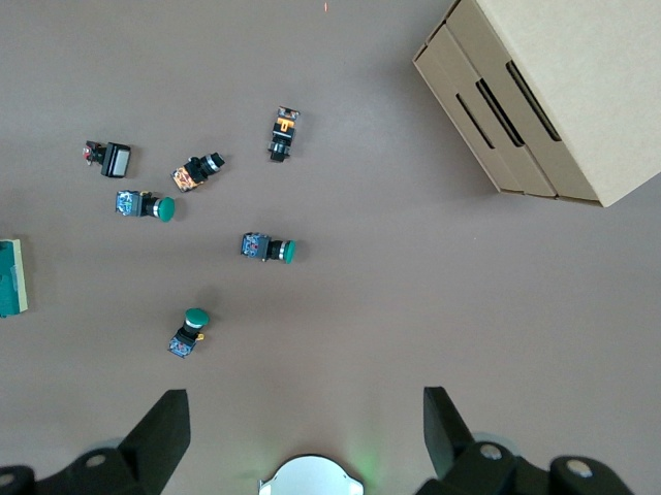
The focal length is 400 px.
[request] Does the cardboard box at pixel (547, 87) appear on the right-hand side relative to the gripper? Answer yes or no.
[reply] Yes.
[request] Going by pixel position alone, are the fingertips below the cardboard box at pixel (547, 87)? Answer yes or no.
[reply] Yes.
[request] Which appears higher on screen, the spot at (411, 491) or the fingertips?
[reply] The fingertips.
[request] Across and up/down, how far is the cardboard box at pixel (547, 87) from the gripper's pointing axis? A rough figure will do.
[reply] Right 0.21 meters, up 0.18 meters.
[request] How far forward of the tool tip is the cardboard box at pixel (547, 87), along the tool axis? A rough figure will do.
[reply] 0.21 meters.
